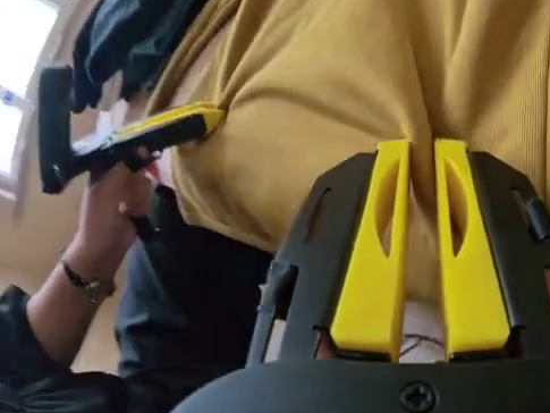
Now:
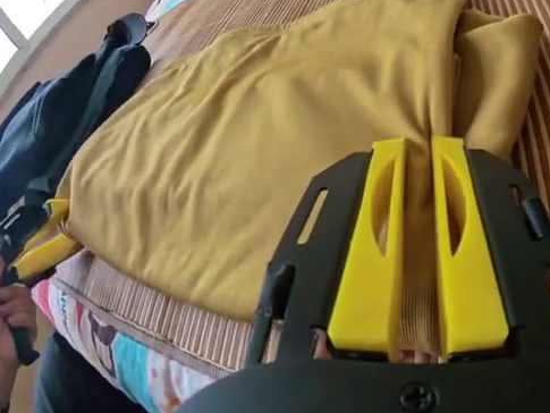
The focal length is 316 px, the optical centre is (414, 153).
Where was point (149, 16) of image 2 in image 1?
out of view
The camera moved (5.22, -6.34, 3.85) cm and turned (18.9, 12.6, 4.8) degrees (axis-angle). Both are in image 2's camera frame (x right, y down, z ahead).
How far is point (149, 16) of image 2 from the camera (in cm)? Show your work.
Match in image 1: out of view, so can't triangulate
Depth by eye ≈ 93.2 cm
